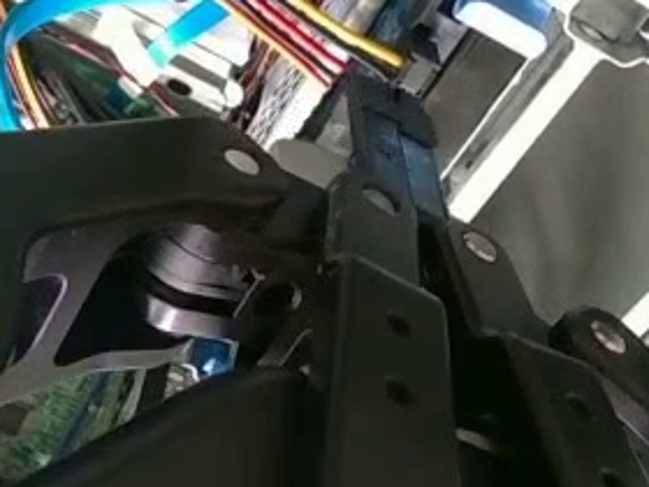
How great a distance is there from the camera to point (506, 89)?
0.18 meters

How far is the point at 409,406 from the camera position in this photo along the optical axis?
0.270 feet

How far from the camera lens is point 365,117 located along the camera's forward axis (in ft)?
0.47

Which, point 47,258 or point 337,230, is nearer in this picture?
point 47,258

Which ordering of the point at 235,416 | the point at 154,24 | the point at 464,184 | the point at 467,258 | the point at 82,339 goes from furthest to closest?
the point at 154,24
the point at 464,184
the point at 467,258
the point at 82,339
the point at 235,416

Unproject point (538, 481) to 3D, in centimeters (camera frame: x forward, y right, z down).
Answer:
(8.7, 2.0, 2.2)

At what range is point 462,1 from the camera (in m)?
0.16

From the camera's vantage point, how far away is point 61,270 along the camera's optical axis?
0.09 meters

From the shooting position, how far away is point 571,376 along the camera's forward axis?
10.0 centimetres

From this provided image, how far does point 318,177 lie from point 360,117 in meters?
0.02

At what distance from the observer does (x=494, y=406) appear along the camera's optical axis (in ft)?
0.33

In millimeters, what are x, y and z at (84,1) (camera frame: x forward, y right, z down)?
(192, -51, -51)

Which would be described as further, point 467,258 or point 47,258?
point 467,258

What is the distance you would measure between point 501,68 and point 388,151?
0.04 metres

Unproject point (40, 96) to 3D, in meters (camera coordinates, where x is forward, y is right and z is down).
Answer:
(0.276, -0.086, -0.045)

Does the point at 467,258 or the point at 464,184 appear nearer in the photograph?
the point at 467,258

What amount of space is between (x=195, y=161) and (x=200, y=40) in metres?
0.22

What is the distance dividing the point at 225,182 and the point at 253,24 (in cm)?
6.9

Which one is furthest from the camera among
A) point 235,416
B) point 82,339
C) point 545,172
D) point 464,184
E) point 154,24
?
point 545,172

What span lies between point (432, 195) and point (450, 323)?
0.03 m

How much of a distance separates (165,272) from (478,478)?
0.140 feet

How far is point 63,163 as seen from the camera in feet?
0.31

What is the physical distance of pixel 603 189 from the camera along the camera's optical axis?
265 millimetres
